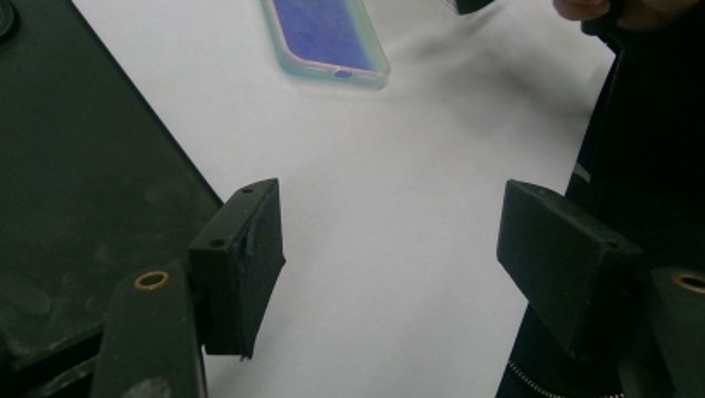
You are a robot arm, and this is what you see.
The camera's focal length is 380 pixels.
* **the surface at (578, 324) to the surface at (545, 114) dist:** 30 centimeters
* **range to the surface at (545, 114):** 33 centimeters
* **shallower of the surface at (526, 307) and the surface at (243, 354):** the surface at (243, 354)
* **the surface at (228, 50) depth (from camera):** 20 centimeters
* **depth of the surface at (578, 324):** 7 centimeters
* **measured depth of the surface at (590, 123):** 37 centimeters
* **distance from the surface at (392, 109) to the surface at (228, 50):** 10 centimeters
